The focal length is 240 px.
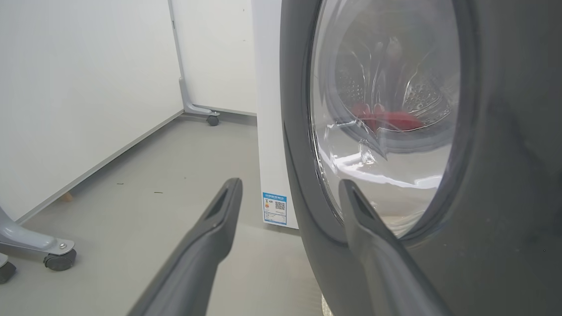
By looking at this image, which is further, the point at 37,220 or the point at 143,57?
the point at 143,57

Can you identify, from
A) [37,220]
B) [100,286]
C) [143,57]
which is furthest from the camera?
[143,57]

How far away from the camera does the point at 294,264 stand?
1.934 feet

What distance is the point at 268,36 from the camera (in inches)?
16.19

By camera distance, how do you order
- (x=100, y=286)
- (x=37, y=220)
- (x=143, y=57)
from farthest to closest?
(x=143, y=57)
(x=37, y=220)
(x=100, y=286)

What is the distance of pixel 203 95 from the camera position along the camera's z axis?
1262 millimetres

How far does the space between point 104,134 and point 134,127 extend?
5.49 inches

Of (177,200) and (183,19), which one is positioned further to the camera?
(183,19)

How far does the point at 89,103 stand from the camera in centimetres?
78.4

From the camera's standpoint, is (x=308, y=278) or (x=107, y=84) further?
(x=107, y=84)

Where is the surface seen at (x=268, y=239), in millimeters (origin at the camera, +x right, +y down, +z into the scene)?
(-32, 223, 655)

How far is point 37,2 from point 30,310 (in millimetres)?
722

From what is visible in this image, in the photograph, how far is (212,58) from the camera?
1.139 metres

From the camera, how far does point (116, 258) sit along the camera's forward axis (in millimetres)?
604

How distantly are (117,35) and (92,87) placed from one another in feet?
0.683

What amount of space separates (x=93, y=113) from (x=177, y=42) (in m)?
0.533

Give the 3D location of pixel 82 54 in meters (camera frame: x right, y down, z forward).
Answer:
(-0.595, -0.311, 0.736)

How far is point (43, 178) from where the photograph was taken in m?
0.672

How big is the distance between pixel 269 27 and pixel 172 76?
92.2 centimetres

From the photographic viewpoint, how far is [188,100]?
4.229ft

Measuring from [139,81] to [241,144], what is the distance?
18.52 inches

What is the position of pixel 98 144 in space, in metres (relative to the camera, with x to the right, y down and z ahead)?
(-0.616, -0.044, 0.835)

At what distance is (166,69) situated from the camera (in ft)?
3.675
